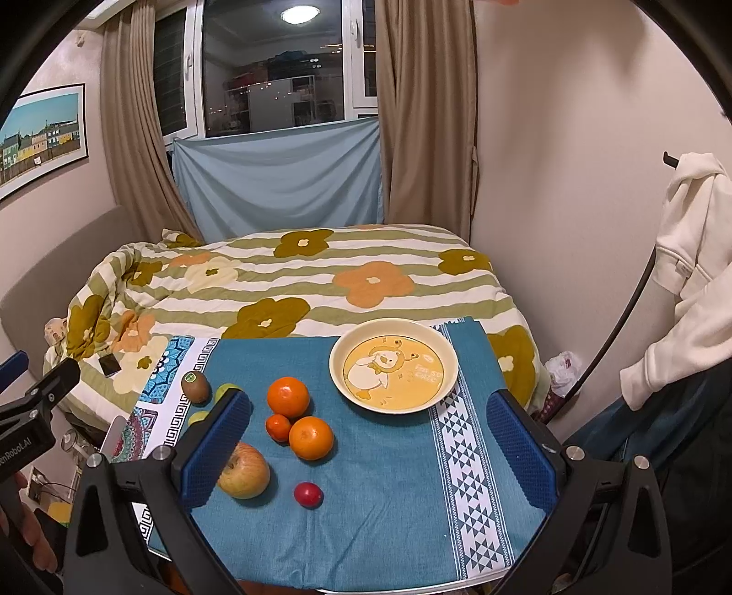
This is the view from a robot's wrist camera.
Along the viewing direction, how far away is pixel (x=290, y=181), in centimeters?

Estimated at 149.3 centimeters.

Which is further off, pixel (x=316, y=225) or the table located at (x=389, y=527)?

That's pixel (x=316, y=225).

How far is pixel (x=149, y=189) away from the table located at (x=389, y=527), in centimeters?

It's about 201.7 centimeters.

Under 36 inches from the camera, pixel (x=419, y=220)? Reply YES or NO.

NO

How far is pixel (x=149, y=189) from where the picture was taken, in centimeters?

I'd say 125.6 centimeters.

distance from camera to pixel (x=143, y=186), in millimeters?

1220 millimeters.

